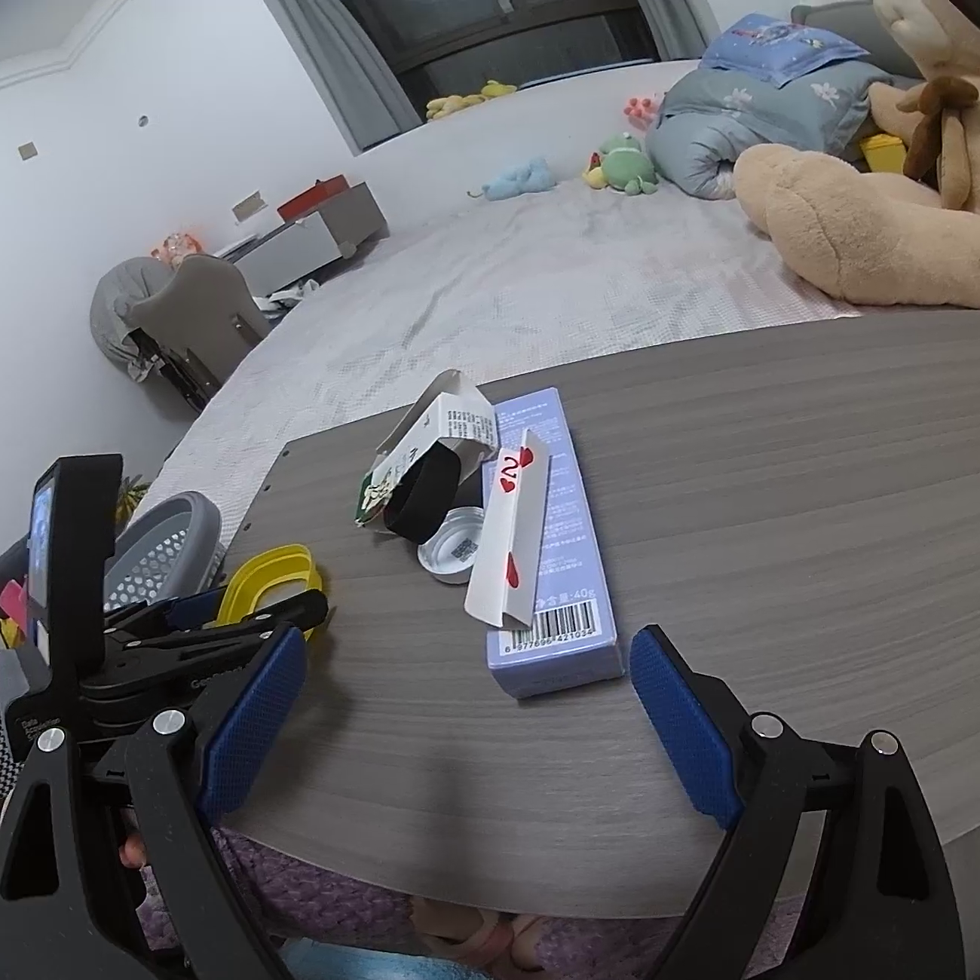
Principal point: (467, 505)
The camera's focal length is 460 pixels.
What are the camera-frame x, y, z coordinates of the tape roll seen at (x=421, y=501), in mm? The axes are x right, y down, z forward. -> [-22, -1, 206]
